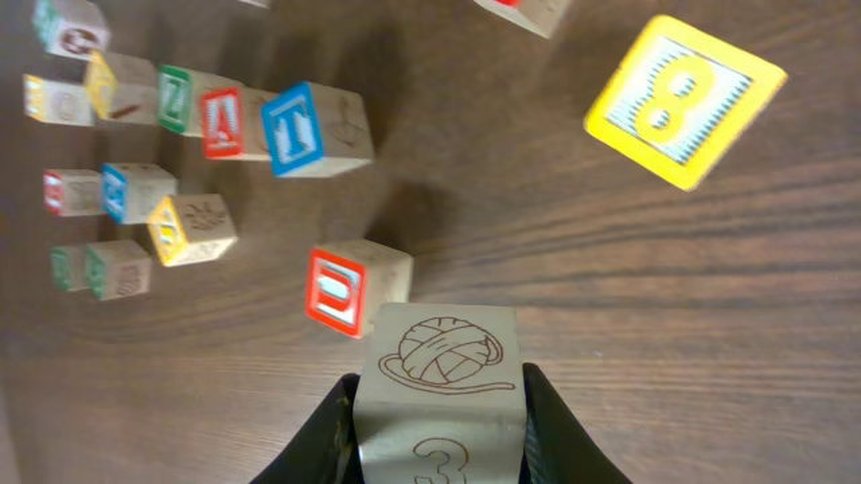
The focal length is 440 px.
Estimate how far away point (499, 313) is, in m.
0.096
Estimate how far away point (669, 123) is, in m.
0.102
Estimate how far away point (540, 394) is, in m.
0.081
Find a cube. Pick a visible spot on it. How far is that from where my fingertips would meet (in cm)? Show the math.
Where the fingertips would meet: at (427, 398), depth ~ 9.5 cm
Cube: at (315, 120), depth ~ 16.7 cm
Forward = object depth - fingertip depth = 16.7 - 9.5 = 7.2 cm
Right of the fingertips ~ -4.3 cm
Down from the fingertips ~ -8.1 cm
Total distance = sqrt(forward**2 + right**2 + down**2) = sqrt(7.2**2 + (-4.3)**2 + (-8.1)**2) = 11.7 cm
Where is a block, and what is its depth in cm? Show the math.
Position in the image: (689, 89)
Edge pixels: (623, 60), (737, 136)
Size in pixels = sqrt((737 - 623)**2 + (136 - 60)**2) = 137 px
Actual size ~ 3.1 cm
Depth = focal length * actual size / size in pixels = 440 * 3.1 / 137 = 10.0 cm
